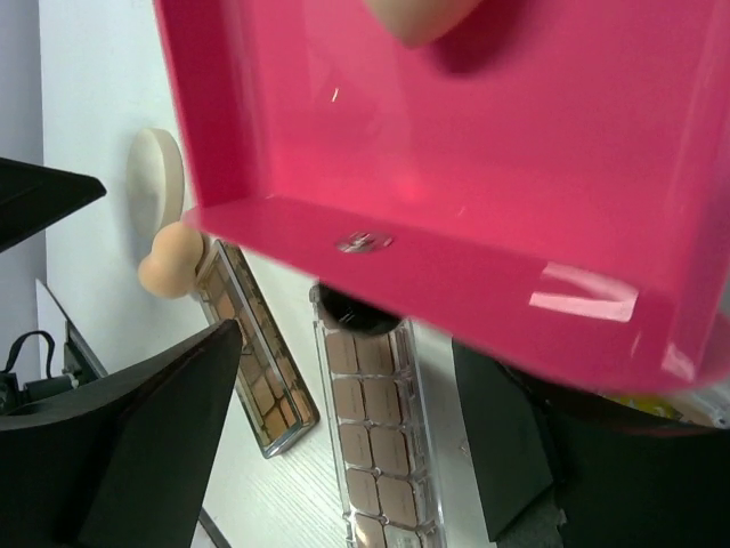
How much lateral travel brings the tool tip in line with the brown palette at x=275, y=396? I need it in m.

0.045m left.

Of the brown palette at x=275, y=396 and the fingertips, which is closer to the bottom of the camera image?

The brown palette at x=275, y=396.

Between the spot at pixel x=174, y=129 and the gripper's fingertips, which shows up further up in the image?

The spot at pixel x=174, y=129.

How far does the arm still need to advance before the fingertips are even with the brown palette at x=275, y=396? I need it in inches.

Approximately 1.1in.

